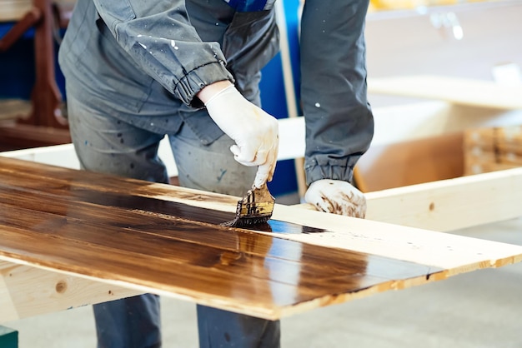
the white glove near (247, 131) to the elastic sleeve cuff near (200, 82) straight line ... 0.11 meters
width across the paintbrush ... 0.06 meters
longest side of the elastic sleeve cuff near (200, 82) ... 0.09 meters
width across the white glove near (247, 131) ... 0.08 meters
